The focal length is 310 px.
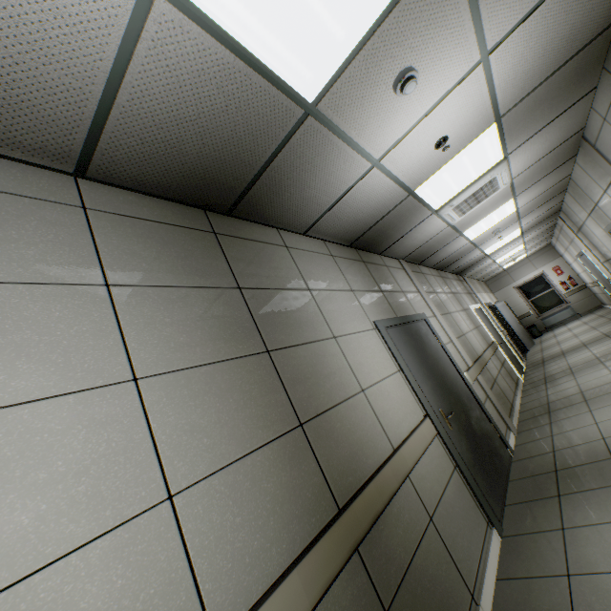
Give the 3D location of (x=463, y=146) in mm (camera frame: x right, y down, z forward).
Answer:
(1633, -1643, 3158)

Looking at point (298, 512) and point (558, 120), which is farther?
point (558, 120)

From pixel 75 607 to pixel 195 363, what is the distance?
891 mm

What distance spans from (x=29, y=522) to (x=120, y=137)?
1.66m

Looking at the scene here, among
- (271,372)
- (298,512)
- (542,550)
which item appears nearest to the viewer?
(298,512)

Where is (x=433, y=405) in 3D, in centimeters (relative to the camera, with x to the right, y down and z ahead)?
(135, 105, 320)

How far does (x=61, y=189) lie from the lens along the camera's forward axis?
156 centimetres

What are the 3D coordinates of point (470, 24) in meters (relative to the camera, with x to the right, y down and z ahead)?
(1.04, -1.77, 1.92)

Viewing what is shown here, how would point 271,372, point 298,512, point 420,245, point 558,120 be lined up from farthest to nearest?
1. point 420,245
2. point 558,120
3. point 271,372
4. point 298,512

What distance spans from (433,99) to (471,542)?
3.43 meters

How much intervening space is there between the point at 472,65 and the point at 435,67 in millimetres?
370

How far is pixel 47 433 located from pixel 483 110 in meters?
3.75

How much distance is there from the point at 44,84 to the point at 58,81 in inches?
2.2

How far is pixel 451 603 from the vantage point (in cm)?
186

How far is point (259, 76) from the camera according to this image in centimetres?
162

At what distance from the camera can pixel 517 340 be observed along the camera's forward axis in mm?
11336

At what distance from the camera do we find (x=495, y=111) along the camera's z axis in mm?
2895

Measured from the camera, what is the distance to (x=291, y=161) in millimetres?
2262

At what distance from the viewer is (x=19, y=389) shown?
3.39ft

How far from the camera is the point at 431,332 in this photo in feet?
14.8

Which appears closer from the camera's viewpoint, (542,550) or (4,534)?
(4,534)

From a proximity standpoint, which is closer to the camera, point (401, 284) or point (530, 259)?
point (401, 284)

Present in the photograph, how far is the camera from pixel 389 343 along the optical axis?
327 centimetres
